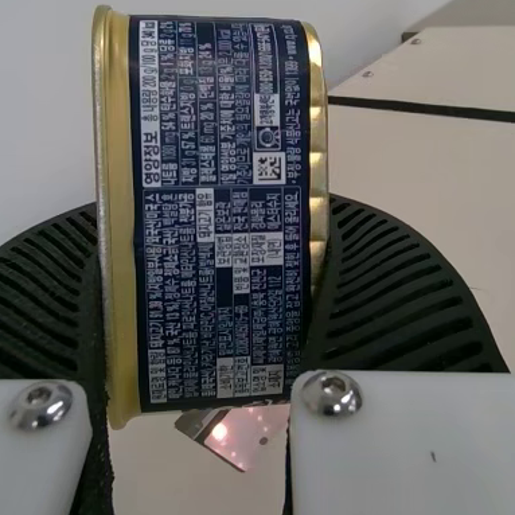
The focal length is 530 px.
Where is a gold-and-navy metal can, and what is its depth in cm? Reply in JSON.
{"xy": [213, 104], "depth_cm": 10.2}
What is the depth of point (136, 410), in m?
0.104
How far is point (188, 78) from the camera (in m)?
0.101
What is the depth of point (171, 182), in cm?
10.1
